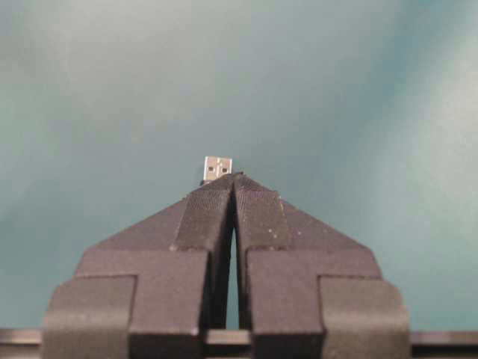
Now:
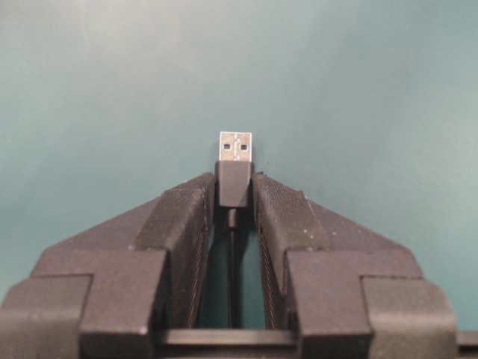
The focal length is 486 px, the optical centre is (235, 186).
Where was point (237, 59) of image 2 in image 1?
[235, 148]
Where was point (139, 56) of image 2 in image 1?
[160, 142]
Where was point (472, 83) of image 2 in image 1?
[412, 176]
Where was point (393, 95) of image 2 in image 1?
[353, 181]
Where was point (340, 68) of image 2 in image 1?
[313, 159]
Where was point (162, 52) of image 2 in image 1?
[178, 140]
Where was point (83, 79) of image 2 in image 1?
[116, 156]
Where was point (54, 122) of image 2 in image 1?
[91, 187]
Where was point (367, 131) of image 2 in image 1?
[333, 207]
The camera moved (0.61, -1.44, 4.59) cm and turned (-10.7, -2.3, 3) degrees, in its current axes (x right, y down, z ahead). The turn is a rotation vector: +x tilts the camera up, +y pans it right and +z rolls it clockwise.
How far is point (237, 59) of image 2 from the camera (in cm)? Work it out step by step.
Same point in image 1: (235, 148)
Lens distortion: small
With the camera's turn undone = (235, 148) rotated by (10.7, 2.3, -3) degrees = (250, 54)
Shift in x = 250 - 237 = 13 px
Pixels from centre = 250 - 235 = 15 px
Depth = (focal length * move right - pixels from centre * move ahead) / shift = (486 * 0.61 - 15 * 4.59) / 13 = (296.46 - 68.85) / 13 = 227.61 / 13 = 17.5 cm
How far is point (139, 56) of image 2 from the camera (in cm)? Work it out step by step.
Same point in image 1: (160, 142)
Lens distortion: small
With the camera's turn undone = (160, 142) rotated by (10.7, 2.3, -3) degrees = (173, 52)
Shift in x = 173 - 139 = 34 px
Pixels from centre = 173 - 235 = -62 px
Depth = (focal length * move right - pixels from centre * move ahead) / shift = (486 * 0.61 - (-62) * 4.59) / 34 = (296.46 - (-284.58)) / 34 = 581.04 / 34 = 17.1 cm
